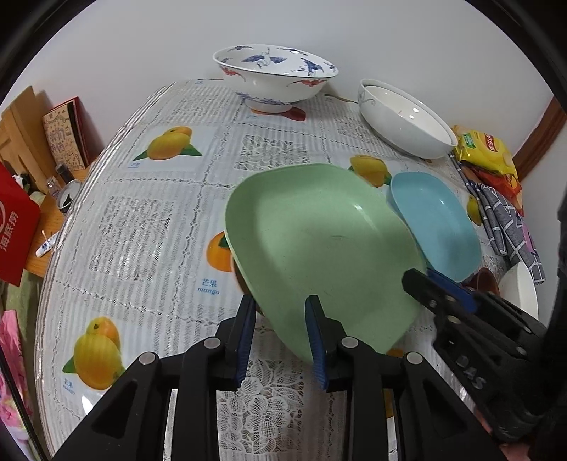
If I'm looking through this camera, how far away is the blue-and-white patterned bowl located at (x=275, y=78)? Measure in centimetres. Leave out the unit.
19.5
If I'm looking through this camera, how far away is the surface at (x=294, y=150)? Measure in centimetres. Leave out the unit.
24.2
If I'm looking through this camera, how far away is the green plate located at (x=318, y=248)? Measure in centimetres. Leave out the unit.
16.7
If I'm looking through this camera, how far away is the table located at (x=148, y=227)? Measure in centimetres. Leave out the unit.
17.1
If I'm looking through this camera, how far away is the surface at (x=340, y=122)? Measure in centimetres. Leave out the unit.
29.5
